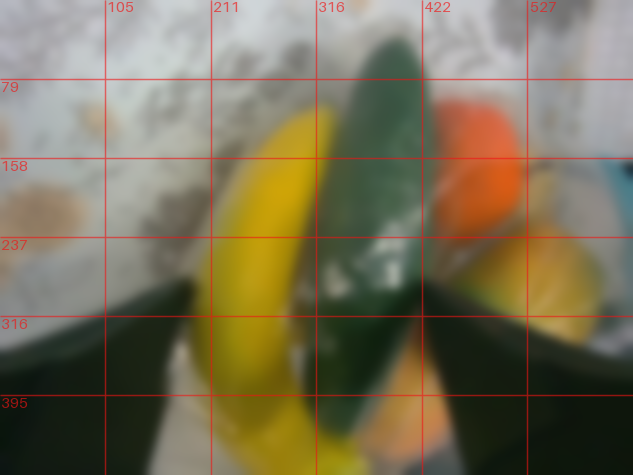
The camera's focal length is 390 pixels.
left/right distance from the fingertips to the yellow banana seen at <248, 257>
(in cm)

1.7 left

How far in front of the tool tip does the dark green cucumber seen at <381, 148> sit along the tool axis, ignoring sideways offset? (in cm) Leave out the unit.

2.2

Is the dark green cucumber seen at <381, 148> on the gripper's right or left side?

right

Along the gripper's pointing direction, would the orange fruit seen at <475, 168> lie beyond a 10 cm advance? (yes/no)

no

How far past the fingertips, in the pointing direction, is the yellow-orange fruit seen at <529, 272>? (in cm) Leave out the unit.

1.4

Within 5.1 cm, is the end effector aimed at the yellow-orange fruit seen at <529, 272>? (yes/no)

no

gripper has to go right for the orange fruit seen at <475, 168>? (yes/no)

yes

